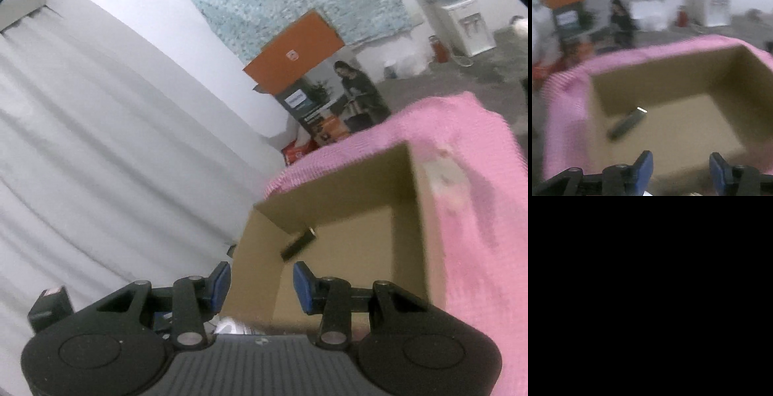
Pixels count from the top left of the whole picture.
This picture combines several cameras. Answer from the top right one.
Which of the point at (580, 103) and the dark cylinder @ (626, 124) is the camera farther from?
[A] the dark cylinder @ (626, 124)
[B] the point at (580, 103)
B
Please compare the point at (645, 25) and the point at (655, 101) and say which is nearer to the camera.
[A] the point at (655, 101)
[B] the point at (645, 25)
A
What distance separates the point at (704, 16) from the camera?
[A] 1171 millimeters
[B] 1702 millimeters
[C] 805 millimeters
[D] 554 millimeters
B
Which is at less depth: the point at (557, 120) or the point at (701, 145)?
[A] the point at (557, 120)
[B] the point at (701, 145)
B
